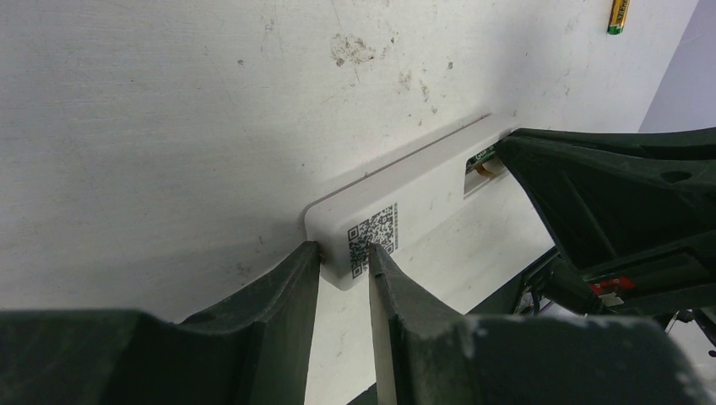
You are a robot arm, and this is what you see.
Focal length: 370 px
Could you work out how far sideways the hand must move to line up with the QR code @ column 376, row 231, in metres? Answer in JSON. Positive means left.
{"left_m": -0.014}
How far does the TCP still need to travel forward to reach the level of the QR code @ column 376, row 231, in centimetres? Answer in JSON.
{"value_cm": 0.7}
